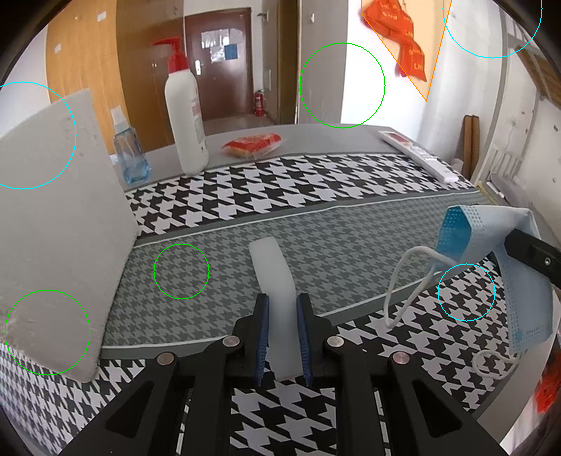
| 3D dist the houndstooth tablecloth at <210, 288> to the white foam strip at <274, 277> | 2 in. |
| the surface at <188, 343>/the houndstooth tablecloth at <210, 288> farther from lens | The houndstooth tablecloth at <210, 288>. |
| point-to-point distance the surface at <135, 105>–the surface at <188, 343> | 59 in. |
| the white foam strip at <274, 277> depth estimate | 5 in. |
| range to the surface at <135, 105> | 36 in. |
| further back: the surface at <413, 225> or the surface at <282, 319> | The surface at <413, 225>. |
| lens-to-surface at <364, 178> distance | 10 in. |
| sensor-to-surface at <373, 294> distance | 6 in. |
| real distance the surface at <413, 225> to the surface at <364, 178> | 4 in. |
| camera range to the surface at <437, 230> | 8 in. |
